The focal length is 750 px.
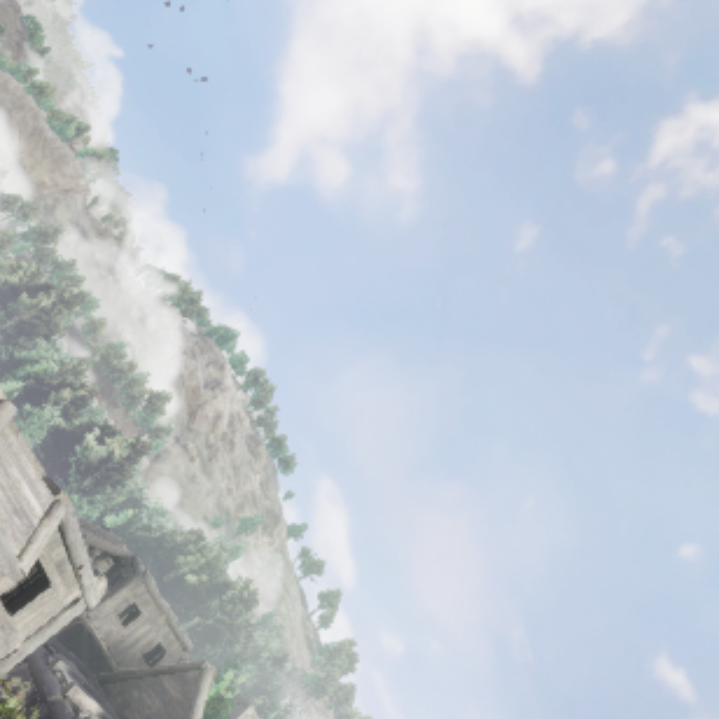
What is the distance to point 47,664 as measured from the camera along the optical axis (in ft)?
84.4

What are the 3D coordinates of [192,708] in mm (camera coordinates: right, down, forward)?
(-5263, 10589, 24459)

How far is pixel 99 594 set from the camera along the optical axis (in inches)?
694

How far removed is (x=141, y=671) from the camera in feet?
90.2

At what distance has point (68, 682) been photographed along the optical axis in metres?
24.3

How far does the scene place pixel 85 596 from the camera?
57.0 feet

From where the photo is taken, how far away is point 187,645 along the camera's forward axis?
121 feet

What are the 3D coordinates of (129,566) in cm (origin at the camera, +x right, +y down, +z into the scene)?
(-1115, 960, 3705)

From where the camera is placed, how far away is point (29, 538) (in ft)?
50.3

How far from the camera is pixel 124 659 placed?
35.3 meters

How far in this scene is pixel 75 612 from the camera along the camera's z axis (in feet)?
56.6
